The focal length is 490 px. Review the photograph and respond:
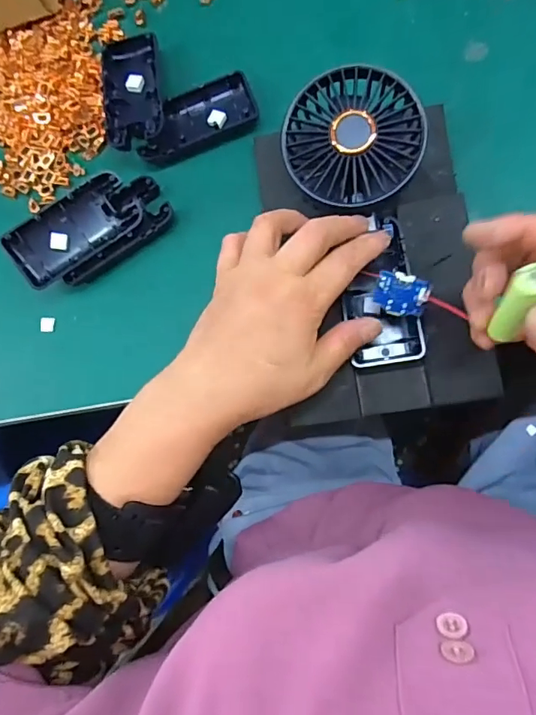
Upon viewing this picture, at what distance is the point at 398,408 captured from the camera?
0.32 meters

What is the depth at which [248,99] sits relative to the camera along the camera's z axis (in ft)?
1.23

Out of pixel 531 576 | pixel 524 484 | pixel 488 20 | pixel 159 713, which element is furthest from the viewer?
pixel 524 484

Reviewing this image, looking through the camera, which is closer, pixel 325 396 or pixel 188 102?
pixel 325 396

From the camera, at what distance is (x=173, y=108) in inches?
14.98

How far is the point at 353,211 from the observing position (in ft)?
1.02

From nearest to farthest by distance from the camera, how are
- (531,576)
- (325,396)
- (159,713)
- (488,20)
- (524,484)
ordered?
(159,713) → (531,576) → (325,396) → (488,20) → (524,484)

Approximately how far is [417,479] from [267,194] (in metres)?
0.84

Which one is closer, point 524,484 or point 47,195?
point 47,195

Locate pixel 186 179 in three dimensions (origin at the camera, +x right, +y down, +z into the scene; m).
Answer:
(-0.062, -0.136, 0.377)

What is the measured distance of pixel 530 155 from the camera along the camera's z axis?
35.2 centimetres

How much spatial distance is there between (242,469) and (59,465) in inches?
13.24

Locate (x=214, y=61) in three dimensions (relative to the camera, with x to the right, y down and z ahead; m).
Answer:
(-0.042, -0.233, 0.390)

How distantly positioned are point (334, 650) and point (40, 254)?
1.029ft

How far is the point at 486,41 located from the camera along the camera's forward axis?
0.36 meters

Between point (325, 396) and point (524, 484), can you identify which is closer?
point (325, 396)

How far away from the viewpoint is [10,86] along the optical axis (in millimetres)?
398

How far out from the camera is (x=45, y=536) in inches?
9.81

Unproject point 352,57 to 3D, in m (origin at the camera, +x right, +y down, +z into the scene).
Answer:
(0.065, -0.229, 0.377)

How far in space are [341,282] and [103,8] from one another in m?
0.32

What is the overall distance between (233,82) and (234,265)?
0.17 metres

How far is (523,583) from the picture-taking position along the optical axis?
243mm

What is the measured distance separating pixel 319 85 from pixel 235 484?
25.8cm
